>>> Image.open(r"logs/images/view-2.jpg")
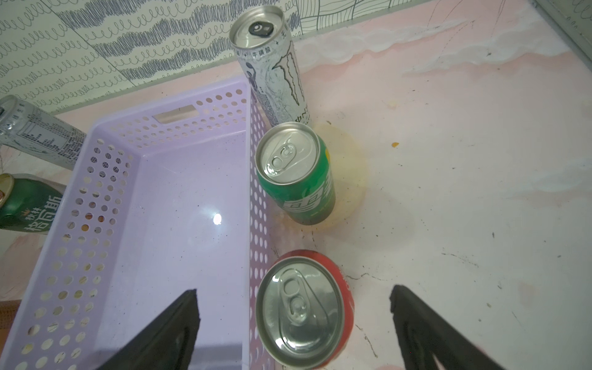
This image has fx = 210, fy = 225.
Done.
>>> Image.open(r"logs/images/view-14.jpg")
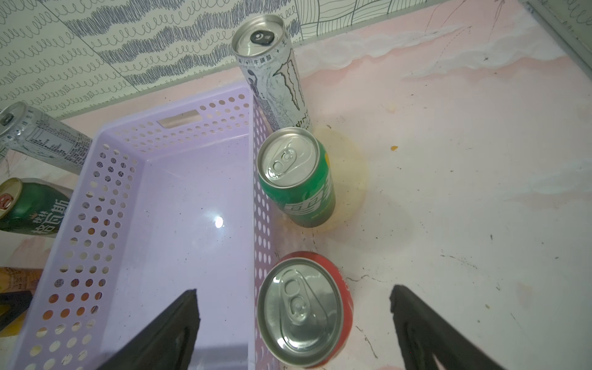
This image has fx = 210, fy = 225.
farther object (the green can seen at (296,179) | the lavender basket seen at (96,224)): The lavender basket.
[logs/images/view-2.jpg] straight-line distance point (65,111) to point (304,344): 74.5 centimeters.
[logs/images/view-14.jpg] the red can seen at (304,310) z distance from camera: 12.6 centimeters.
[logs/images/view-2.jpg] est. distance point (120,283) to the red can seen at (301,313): 30.1 centimeters.
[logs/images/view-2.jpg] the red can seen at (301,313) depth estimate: 12.3 centimeters.
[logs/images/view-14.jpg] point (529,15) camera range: 30.1 centimeters.
